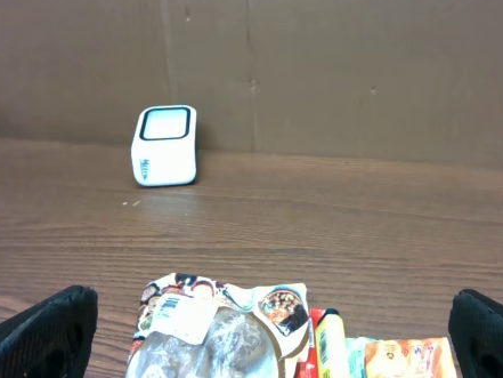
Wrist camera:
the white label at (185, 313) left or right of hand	left
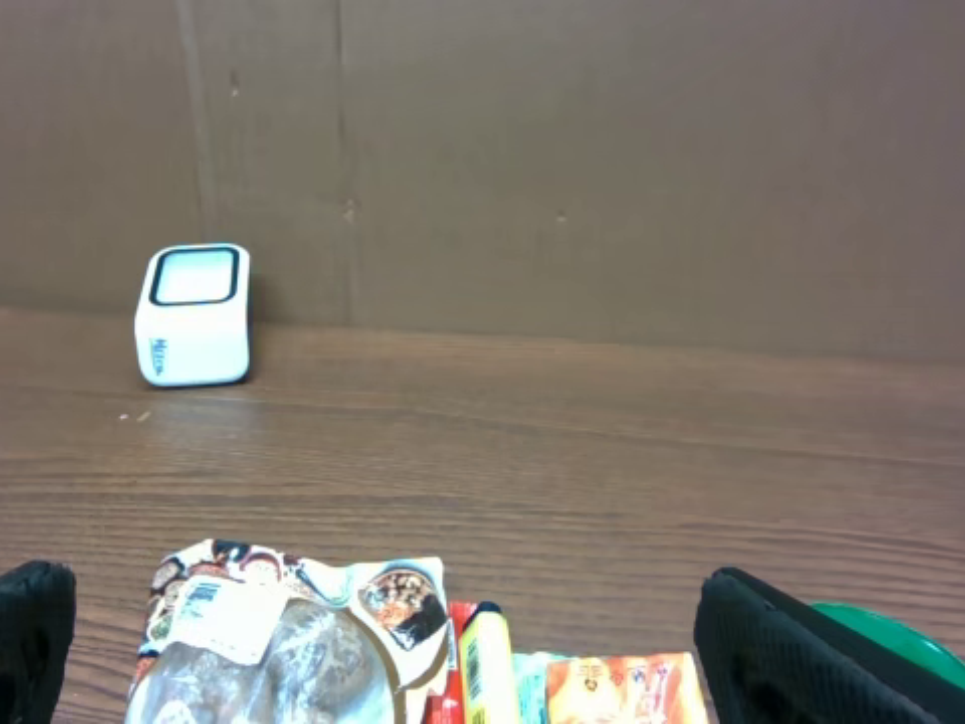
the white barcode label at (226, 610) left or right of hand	left
